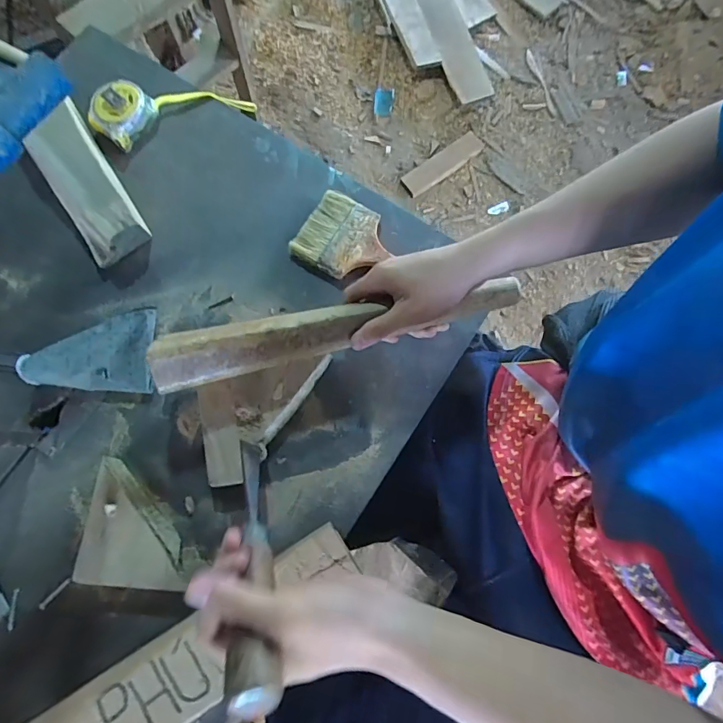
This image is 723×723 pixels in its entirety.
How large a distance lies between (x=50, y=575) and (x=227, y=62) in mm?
1283

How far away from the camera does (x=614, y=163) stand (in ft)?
1.20

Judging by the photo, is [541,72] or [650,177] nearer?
[650,177]

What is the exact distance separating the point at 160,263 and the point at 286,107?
4.046ft

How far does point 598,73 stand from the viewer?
150.0cm

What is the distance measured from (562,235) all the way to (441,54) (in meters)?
1.48

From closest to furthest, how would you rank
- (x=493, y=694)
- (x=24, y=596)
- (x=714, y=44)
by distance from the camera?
(x=493, y=694) → (x=24, y=596) → (x=714, y=44)

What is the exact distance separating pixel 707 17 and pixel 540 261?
1869mm

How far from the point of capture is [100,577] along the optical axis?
0.41m

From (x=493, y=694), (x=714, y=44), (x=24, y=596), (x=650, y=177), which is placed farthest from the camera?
(x=714, y=44)

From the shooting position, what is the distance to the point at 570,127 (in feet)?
4.87

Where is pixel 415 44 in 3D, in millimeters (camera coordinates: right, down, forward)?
(184, -1088, 1506)

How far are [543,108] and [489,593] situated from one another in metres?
1.58

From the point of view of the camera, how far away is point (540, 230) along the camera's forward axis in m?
0.38

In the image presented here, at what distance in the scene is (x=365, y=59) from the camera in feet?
5.12

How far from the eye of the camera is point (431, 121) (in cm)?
149.9

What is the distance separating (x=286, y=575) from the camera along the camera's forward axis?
15.43 inches

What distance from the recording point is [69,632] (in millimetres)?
425

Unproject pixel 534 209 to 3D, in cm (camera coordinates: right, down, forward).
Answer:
(15.0, -13.2, 38.1)

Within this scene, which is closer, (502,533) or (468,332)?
(502,533)

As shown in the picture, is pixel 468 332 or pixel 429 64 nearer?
pixel 468 332

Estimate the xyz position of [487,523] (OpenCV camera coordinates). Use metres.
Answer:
(0.127, 0.164, 0.444)

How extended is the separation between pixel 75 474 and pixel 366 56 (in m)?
1.66
